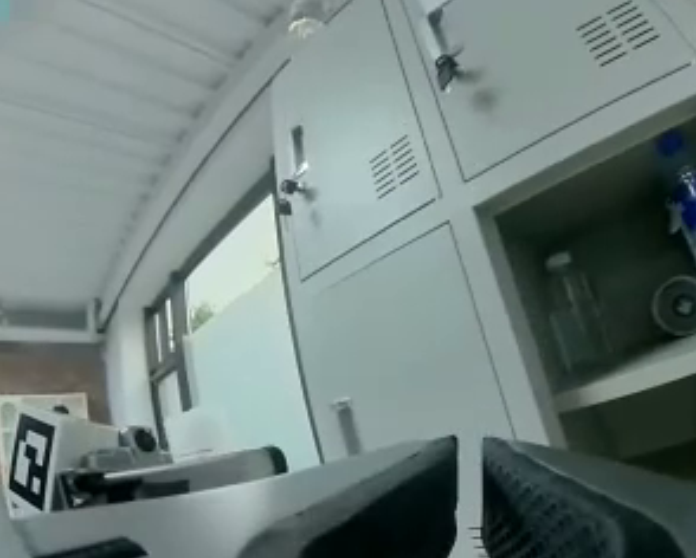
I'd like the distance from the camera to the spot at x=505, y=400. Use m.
Approximately 0.301 meters.
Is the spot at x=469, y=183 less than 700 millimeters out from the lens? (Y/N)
Y
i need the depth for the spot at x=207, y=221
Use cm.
About 267.5 centimeters.
